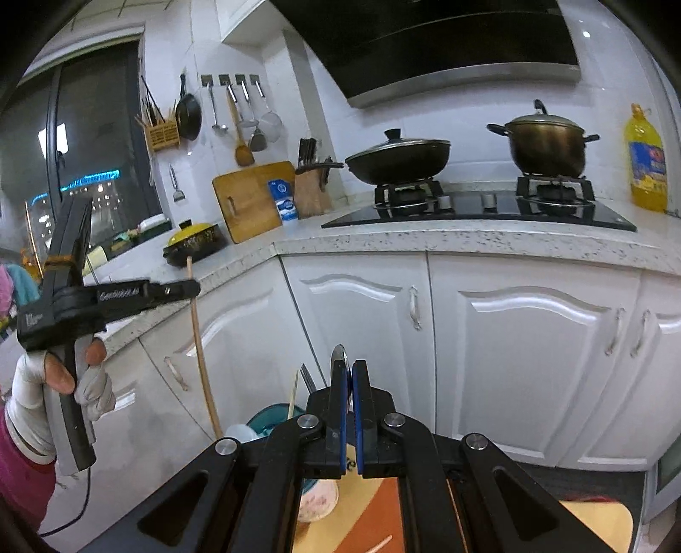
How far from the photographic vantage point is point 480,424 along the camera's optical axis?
608mm

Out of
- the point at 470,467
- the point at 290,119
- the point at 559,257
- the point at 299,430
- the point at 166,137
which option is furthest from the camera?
the point at 290,119

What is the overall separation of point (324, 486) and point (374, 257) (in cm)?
45.1

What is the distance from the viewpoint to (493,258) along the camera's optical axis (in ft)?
1.32

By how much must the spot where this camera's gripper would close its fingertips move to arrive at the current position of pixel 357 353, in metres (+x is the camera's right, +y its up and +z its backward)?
(0.043, -0.117, -0.642)

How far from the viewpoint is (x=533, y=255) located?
33.5cm

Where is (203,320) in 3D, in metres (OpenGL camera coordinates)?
(-0.351, -0.048, -0.593)

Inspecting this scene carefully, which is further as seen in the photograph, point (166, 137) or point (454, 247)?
point (166, 137)

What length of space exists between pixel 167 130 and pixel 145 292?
1132mm

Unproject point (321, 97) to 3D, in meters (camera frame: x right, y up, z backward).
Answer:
(-0.100, 0.961, -0.952)

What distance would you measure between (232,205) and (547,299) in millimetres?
1011

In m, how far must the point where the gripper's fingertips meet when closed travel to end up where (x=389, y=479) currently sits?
0.28

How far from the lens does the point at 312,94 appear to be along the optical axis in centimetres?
91.6

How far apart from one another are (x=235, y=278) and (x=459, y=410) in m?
0.71

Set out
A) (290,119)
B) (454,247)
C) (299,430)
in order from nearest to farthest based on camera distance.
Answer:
(299,430) < (454,247) < (290,119)

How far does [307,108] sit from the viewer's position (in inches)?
36.03

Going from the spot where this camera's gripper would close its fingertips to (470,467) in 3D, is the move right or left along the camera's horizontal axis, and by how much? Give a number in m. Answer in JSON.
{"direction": "right", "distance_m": 0.033}

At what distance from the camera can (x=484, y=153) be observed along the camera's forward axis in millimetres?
732

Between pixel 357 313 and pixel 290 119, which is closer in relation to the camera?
pixel 357 313

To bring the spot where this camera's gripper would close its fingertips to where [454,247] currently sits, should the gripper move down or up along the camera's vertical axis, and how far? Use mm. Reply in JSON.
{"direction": "up", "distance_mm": 131}

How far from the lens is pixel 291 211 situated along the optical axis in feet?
3.36

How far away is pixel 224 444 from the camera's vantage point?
6.4 cm

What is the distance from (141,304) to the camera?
0.15 metres

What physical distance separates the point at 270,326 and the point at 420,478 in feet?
2.47

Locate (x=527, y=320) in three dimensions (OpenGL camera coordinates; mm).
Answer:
(352, -35, -409)

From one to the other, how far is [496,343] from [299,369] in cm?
63.8

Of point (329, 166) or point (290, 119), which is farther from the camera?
point (290, 119)
